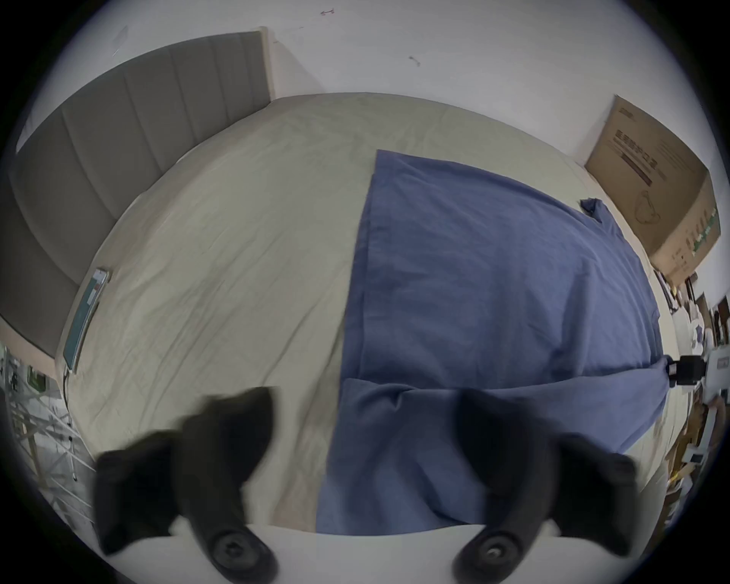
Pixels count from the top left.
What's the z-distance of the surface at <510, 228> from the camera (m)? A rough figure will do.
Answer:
0.21m
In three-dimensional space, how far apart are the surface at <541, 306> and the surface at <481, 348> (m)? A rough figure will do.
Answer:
0.09m
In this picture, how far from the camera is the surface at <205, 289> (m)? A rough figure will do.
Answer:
0.16m
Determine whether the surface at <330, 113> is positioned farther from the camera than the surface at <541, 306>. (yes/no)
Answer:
yes
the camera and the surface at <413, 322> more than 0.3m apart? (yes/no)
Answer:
no
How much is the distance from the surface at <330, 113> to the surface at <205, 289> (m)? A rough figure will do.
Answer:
0.51m
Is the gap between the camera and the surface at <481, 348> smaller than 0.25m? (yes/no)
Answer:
yes
